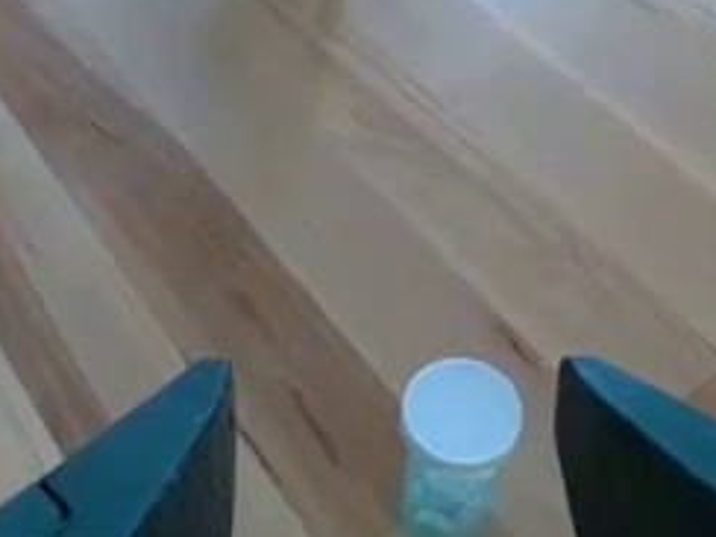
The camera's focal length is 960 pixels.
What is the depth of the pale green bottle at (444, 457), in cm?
20.8
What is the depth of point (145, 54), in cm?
37.4
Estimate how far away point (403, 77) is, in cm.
36.3
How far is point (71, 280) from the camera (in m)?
0.31
